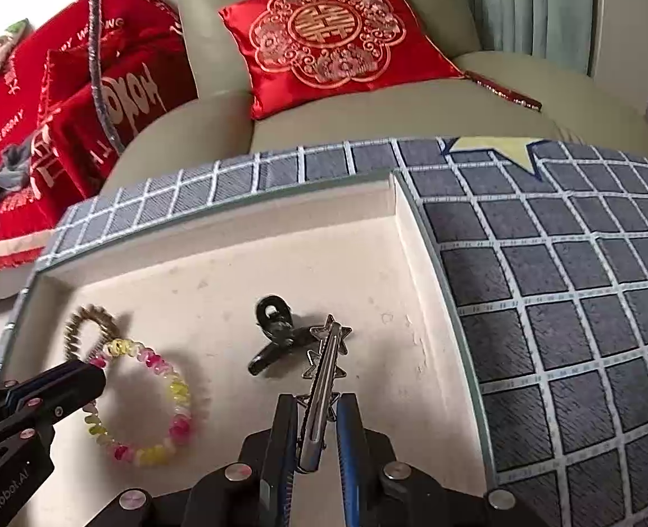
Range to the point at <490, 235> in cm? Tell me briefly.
19.8 centimetres, roughly.
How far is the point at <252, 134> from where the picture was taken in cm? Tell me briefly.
Approximately 59.3 centimetres.
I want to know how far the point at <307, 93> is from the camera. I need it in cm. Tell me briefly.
The point at <307, 93> sits about 58.7 centimetres away.
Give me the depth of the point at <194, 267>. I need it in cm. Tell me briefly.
Roughly 21.9 centimetres from the viewpoint.
